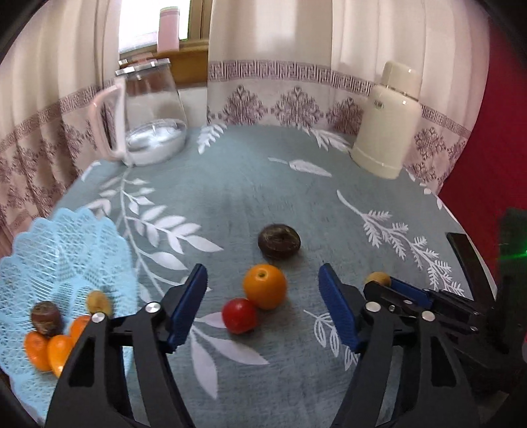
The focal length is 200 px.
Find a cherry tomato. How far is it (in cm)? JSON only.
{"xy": [239, 315], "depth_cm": 13.9}
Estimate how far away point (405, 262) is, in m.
0.204
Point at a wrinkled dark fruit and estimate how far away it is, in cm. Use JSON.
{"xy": [279, 241], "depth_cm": 19.7}
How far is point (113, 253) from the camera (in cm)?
15.0
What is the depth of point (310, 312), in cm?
16.4
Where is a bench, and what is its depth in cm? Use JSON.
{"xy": [250, 184], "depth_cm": 29.0}
